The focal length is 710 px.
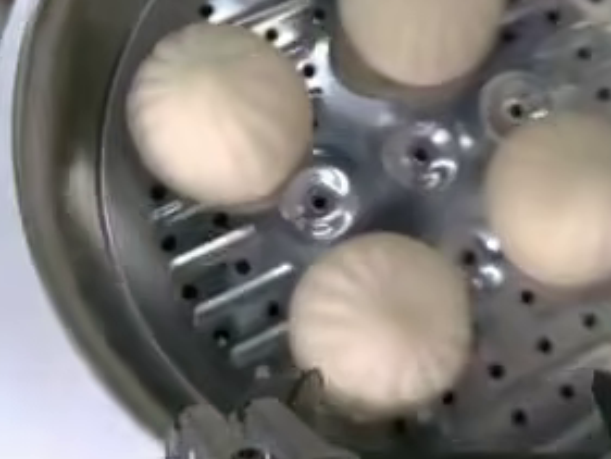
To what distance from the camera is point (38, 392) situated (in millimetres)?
468

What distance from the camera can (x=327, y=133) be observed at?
0.331 m

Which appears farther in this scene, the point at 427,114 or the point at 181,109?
the point at 427,114

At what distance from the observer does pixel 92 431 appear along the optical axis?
46.3cm

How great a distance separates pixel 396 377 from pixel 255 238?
0.098 meters

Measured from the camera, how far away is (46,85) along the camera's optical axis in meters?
0.273

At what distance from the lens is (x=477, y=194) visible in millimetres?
321

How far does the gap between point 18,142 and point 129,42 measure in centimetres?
9.1

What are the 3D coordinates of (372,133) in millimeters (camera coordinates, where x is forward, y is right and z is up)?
(329, 32, 44)

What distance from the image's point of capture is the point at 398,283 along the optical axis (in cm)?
27.3

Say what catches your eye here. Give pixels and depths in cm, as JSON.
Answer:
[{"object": "steamer", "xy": [46, 75], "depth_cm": 27.3}]

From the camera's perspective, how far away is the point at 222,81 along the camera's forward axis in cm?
28.7

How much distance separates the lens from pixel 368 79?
0.330 meters

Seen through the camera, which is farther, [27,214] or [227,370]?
[227,370]

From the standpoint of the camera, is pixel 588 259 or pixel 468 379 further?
pixel 468 379

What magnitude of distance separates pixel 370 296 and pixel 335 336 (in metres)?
0.020

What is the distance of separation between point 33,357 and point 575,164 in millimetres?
350

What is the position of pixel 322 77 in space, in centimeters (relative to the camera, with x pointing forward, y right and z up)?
(33.4, 0.9, 7.1)
